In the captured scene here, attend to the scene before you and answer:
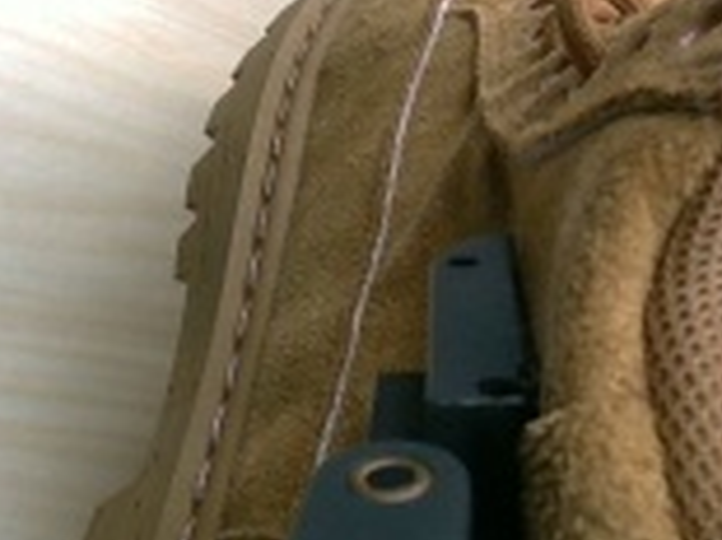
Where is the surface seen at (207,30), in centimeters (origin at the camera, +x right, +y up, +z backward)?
(-4.8, 7.7, -32.9)

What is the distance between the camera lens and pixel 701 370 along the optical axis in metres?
0.076

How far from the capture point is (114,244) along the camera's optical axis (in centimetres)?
27.1

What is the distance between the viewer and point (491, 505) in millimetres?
81

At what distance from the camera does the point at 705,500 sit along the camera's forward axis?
0.071 metres

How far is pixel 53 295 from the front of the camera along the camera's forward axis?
0.255m

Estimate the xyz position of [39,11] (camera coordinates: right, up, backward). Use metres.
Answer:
(-0.089, 0.073, -0.294)

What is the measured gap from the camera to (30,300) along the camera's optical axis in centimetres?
25.1

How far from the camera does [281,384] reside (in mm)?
135

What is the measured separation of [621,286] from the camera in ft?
0.267

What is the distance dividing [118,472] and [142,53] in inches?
5.10

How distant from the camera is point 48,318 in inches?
9.88

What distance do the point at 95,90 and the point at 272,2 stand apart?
0.088m

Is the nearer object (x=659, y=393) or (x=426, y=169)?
(x=659, y=393)

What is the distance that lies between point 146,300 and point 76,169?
0.040m

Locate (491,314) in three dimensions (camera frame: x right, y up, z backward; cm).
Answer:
(1.2, -0.4, -9.3)

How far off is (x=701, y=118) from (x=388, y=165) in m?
0.065

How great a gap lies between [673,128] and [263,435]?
0.069 metres

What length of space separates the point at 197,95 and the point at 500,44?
6.84 inches
